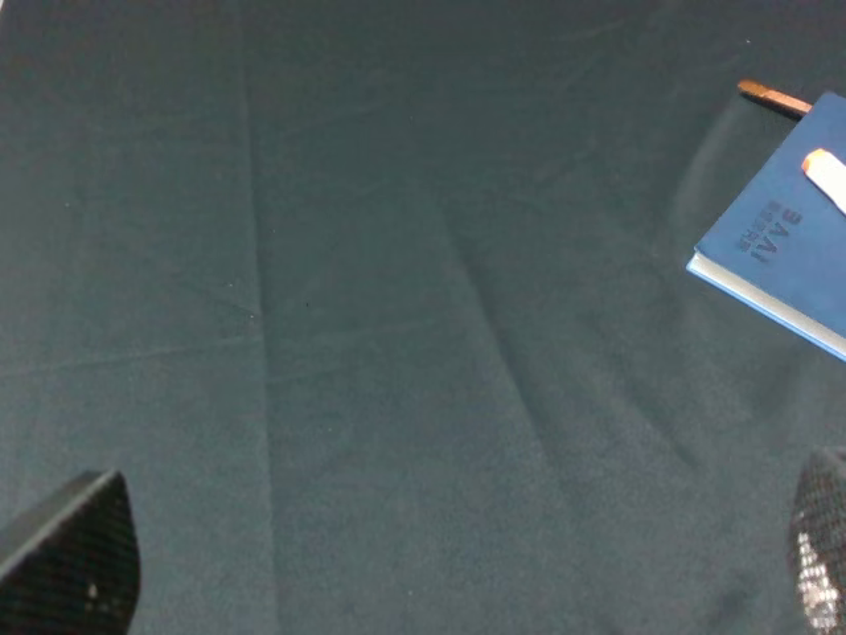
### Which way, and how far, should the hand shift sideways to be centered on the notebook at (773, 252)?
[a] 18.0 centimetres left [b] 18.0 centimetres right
b

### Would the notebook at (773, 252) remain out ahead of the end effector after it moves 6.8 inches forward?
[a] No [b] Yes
b

